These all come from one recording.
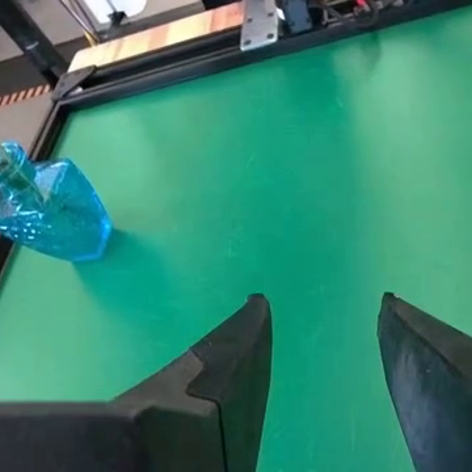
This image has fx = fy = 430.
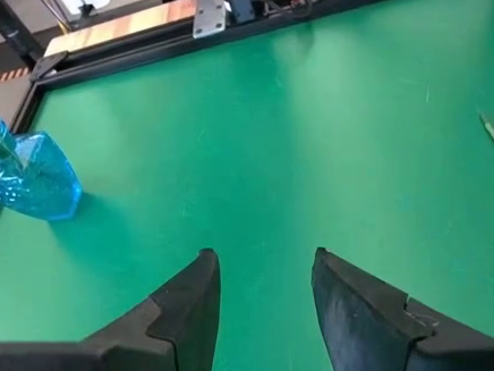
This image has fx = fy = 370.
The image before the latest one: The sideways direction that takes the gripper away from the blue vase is right.
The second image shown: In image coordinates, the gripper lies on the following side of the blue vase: right.
